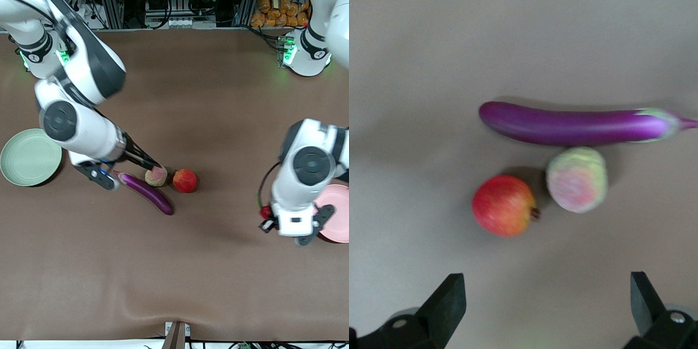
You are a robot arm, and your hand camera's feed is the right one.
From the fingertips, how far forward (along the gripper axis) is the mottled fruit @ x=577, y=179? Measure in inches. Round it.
6 inches
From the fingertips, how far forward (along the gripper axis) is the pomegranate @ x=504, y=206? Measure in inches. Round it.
7 inches
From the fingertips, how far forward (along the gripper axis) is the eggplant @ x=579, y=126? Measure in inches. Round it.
6 inches
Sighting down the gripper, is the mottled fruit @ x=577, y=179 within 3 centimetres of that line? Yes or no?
no
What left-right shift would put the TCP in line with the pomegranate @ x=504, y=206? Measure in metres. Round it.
left 0.06 metres
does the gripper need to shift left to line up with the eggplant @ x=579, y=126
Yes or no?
no
